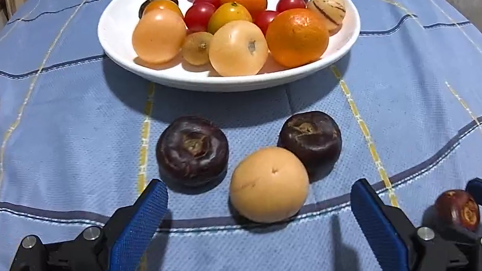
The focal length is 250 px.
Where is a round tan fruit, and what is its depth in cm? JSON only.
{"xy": [238, 51], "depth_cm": 15.7}
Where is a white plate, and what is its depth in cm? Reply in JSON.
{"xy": [117, 24], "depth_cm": 20.2}
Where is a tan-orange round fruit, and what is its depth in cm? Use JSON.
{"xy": [296, 36], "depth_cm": 16.2}
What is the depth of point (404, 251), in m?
0.062
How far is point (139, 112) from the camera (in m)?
0.171
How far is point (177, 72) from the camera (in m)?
0.185
